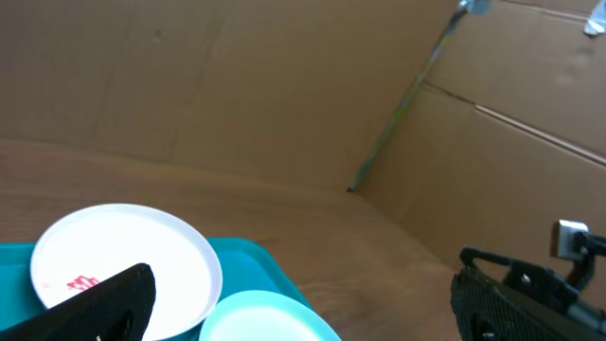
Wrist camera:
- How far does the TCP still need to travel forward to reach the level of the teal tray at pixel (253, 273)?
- 268 mm
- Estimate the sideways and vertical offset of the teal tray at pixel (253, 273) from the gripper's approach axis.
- left 74 mm; down 261 mm
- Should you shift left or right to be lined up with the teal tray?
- left
